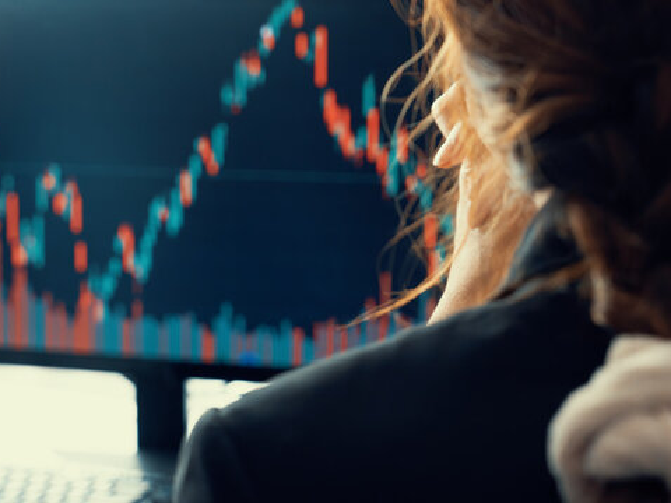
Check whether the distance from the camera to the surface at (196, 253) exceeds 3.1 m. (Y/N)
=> N.
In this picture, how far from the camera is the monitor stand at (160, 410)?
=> 1.85 m.
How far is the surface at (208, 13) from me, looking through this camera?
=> 1.69 m.
